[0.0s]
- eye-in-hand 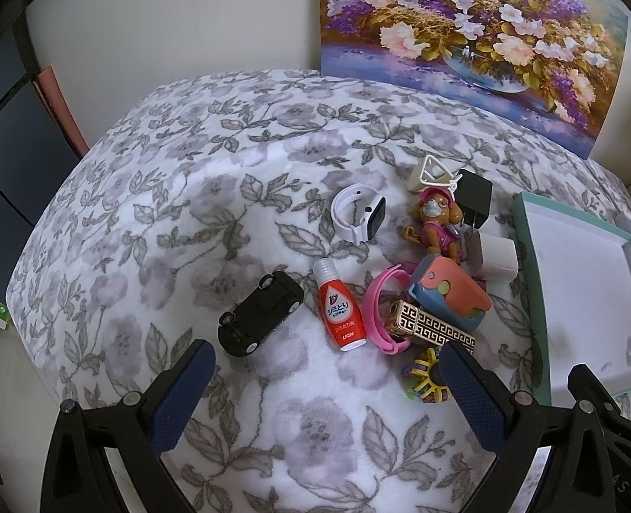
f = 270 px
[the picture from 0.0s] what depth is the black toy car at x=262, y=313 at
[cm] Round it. 19 cm.
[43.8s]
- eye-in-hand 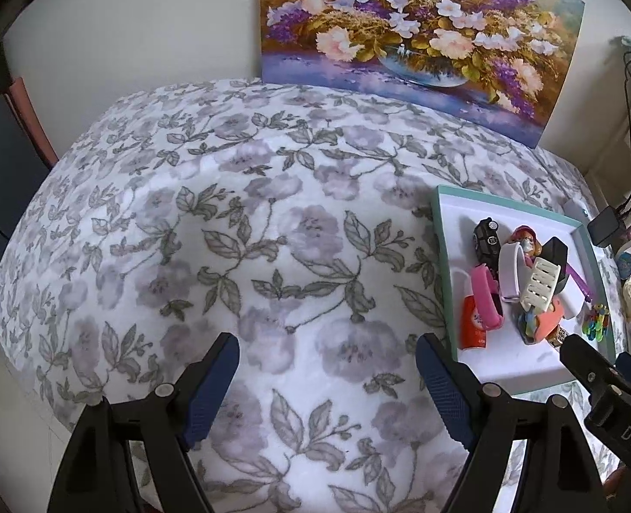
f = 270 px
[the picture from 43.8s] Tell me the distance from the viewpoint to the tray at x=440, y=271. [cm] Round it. 24 cm.
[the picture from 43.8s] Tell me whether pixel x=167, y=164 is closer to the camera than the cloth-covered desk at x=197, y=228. No.
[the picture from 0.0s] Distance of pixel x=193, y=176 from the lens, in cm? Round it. 30 cm.
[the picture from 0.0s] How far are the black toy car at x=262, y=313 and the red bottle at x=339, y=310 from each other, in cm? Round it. 6 cm.
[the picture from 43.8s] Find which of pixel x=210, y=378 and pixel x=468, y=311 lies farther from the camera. Pixel x=468, y=311.
